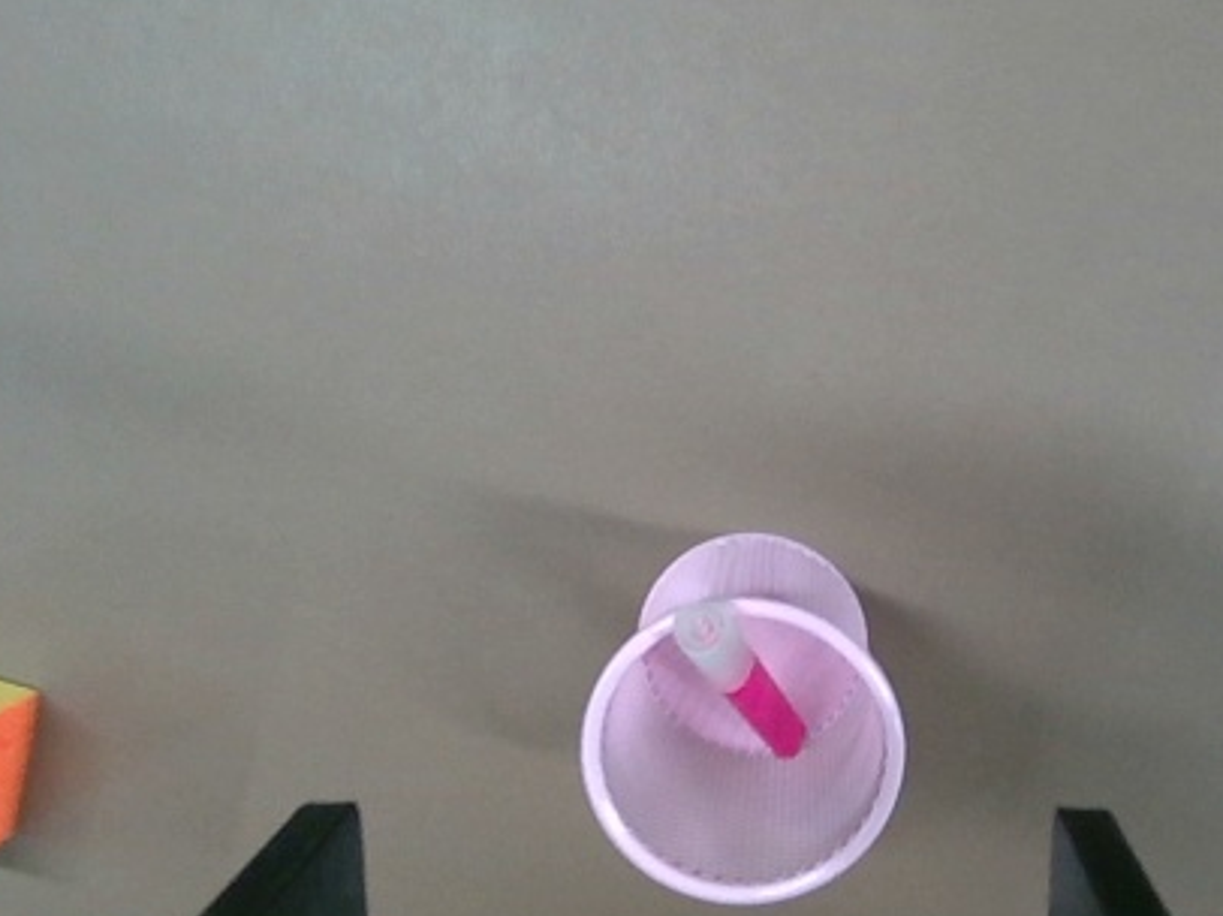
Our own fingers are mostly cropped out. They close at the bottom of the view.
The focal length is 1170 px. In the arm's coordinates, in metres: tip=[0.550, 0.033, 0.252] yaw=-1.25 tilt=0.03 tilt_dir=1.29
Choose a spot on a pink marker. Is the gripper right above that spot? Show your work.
Pink marker: at (703, 628)
Going straight down, the gripper lands at: (770, 573)
Error right in the picture ≈ -0.016 m
Error up in the picture ≈ -0.001 m
Picture right, in the arm's axes = (cos(yaw), sin(yaw)) = (cos(-1.25), sin(-1.25)) = (0.315, -0.949)
Picture up, in the arm's axes = (-sin(yaw), cos(yaw)) = (0.949, 0.315)
Move = error right × picture right + error up × picture up = -0.016 × (0.315, -0.949) + (-0.001) × (0.949, 0.315) = (-0.006, 0.015) m
New position = tip + move = (0.550, 0.033) + (-0.006, 0.015) = (0.544, 0.048) m
Length of the move = √((-0.006)² + 0.015²) = 0.016 m
Lined up (within 0.02 m)? 0.016 < 0.02, so yes
